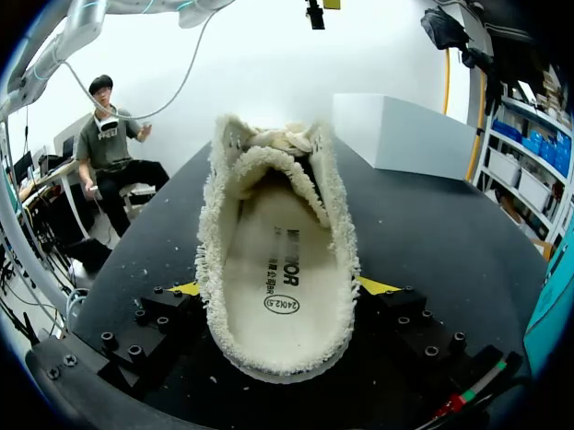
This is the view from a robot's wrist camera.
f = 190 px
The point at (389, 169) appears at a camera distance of 13.2 inches.
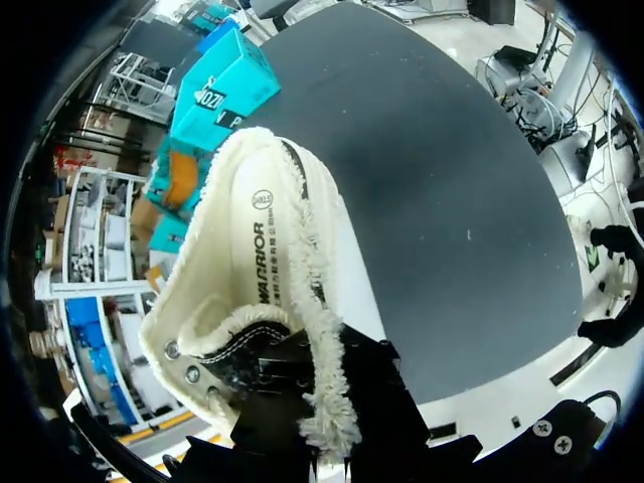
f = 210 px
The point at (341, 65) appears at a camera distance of 14.3 inches.
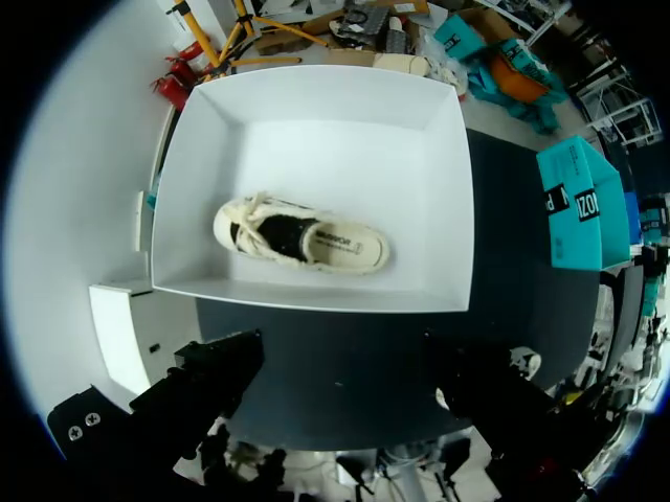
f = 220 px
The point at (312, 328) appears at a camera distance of 13.6 inches.
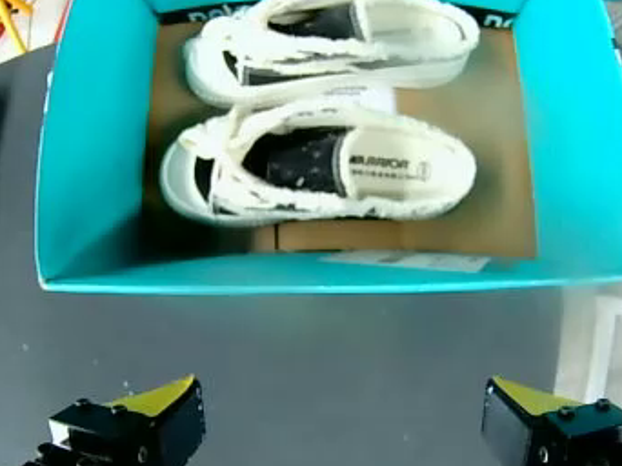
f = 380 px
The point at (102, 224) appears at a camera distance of 11.2 inches.
